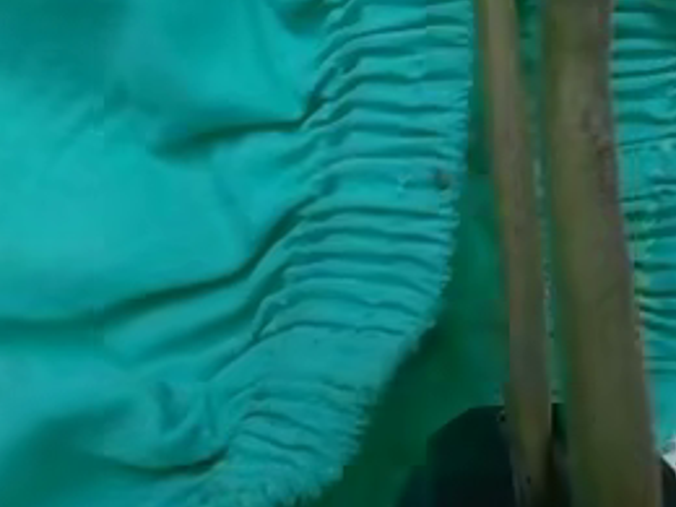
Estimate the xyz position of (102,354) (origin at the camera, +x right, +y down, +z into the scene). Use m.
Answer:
(-0.025, 0.011, 0.111)

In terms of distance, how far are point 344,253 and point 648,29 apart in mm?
39

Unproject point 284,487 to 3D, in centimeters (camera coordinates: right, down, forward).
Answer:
(-0.5, 2.3, 9.9)

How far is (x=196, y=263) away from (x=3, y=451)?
0.028 m

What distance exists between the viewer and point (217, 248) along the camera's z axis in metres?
0.110

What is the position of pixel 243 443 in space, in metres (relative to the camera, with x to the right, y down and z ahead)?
(-0.009, 0.019, 0.103)

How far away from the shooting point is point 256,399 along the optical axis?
0.341 ft

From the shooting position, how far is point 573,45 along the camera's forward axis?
0.200 feet

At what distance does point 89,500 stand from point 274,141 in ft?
0.139

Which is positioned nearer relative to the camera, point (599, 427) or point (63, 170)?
point (599, 427)

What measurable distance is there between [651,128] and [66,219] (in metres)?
0.063

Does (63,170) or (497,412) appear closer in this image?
(497,412)

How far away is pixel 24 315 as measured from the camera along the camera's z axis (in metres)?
0.114

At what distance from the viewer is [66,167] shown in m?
0.117

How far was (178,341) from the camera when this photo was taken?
10.9 cm

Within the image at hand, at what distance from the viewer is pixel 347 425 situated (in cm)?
10.0

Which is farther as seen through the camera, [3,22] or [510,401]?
[3,22]

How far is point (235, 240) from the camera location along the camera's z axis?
0.359 ft

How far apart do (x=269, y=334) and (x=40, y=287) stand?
2.6 cm

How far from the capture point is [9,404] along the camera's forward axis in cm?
11.1

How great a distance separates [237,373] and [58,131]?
0.117ft
